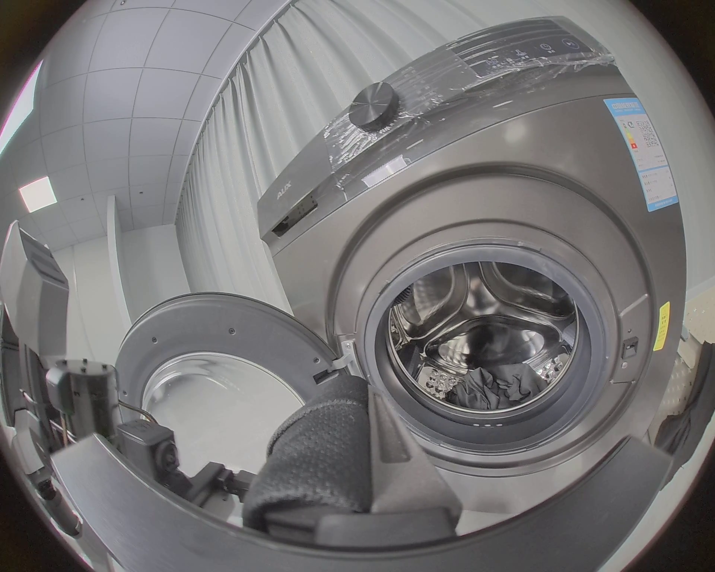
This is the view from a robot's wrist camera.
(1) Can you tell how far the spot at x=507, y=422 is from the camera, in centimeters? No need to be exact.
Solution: 23 cm
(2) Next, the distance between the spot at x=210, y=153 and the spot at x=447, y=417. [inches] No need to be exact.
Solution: 106 in
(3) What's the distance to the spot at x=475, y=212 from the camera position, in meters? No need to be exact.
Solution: 0.17 m
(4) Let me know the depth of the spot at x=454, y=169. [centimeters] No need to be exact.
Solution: 16 cm
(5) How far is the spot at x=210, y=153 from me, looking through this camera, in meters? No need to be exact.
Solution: 1.50 m
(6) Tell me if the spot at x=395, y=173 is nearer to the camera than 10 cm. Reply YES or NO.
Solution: NO
